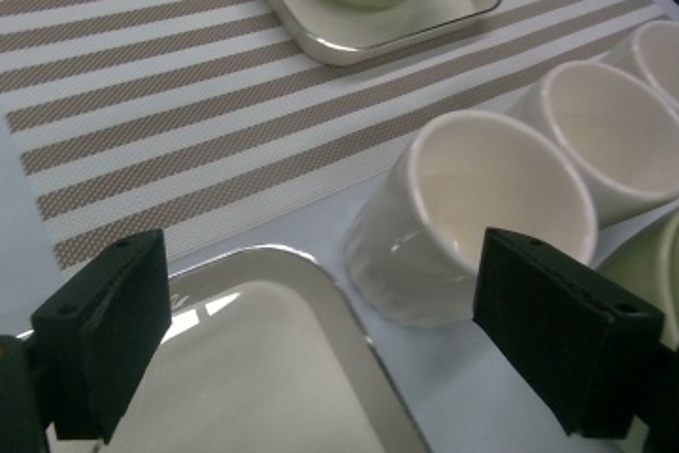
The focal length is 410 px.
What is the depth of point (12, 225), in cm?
16.0
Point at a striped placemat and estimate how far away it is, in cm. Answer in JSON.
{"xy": [189, 131], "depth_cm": 19.3}
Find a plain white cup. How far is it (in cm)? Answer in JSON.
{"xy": [481, 174], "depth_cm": 15.2}
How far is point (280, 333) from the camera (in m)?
0.161
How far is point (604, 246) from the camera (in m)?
0.212
